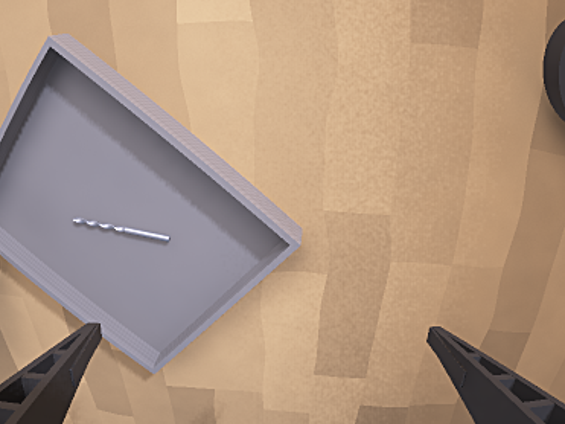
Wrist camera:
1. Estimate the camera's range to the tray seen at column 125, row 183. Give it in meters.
0.256 m
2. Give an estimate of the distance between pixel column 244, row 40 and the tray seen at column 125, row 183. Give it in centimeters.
10.9 cm
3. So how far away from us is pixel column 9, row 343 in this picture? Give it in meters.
0.332 m
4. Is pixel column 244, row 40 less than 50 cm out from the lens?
yes
